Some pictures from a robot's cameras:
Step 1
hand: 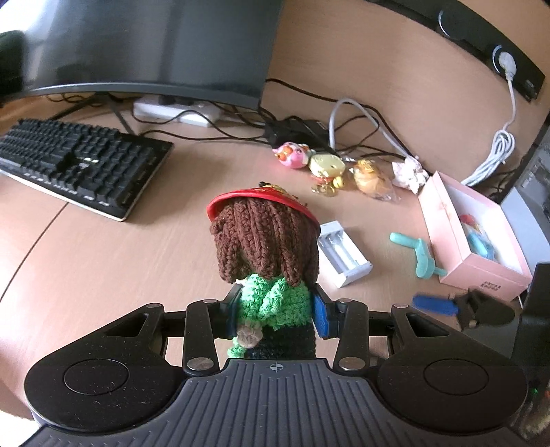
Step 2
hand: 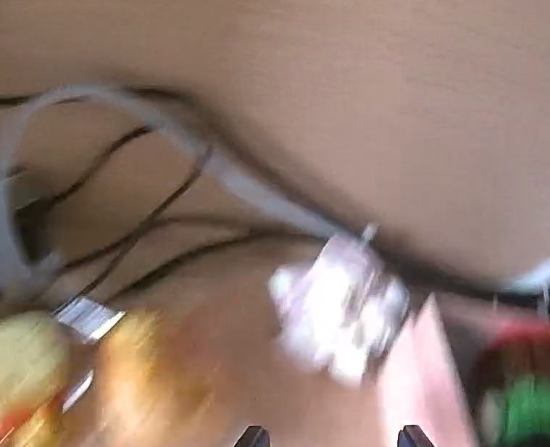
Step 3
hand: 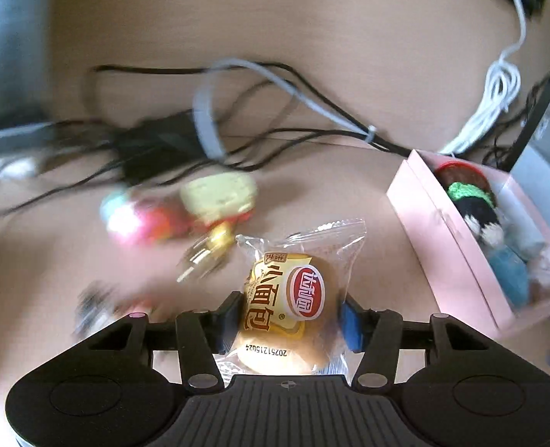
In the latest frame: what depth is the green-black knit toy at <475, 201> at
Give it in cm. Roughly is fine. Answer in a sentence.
That's 22 centimeters.
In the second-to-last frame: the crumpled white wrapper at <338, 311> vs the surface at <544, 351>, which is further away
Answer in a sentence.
The crumpled white wrapper at <338, 311> is the more distant one.
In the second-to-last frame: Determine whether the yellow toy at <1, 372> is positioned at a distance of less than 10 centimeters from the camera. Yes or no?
no
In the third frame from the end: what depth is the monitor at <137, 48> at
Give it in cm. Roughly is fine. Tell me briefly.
Approximately 27 centimeters.
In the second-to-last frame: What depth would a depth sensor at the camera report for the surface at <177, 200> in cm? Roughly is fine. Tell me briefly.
32 centimeters or so.
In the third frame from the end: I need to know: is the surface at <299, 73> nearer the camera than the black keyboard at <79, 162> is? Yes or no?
no
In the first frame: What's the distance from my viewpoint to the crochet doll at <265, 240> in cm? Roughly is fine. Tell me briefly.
Around 11 centimeters.
